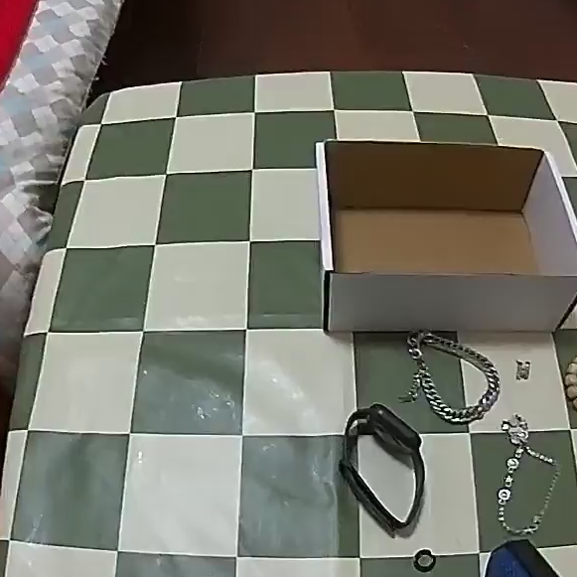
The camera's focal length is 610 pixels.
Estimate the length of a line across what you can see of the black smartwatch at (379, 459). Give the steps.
Physical span ≈ 7.0 cm
Edge pixels: (345, 426), (422, 502)
Span in the image = sqrt((422 - 345)^2 + (502 - 426)^2) = 108 px
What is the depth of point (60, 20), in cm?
66.2
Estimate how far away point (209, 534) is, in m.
0.368
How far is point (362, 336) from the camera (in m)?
0.420
